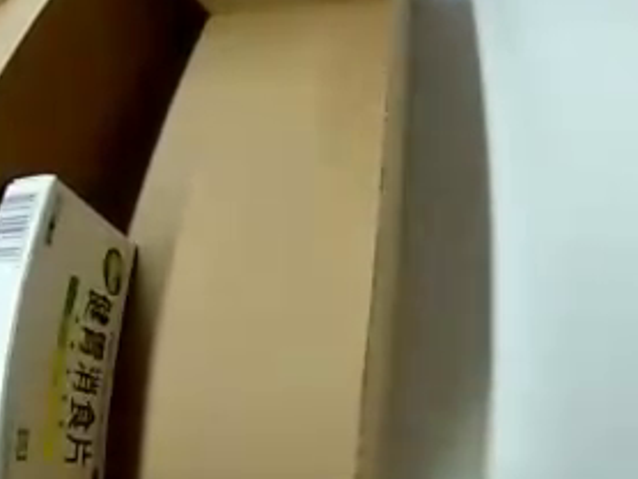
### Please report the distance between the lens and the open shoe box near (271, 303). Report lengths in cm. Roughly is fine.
19 cm.

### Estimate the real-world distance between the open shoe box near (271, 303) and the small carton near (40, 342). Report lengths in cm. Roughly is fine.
9 cm.

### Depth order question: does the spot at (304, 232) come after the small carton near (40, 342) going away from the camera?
Yes.

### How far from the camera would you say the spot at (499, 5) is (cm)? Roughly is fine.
24 cm.

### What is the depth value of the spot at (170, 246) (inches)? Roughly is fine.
8 in.

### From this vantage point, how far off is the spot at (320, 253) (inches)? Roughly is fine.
8 in.

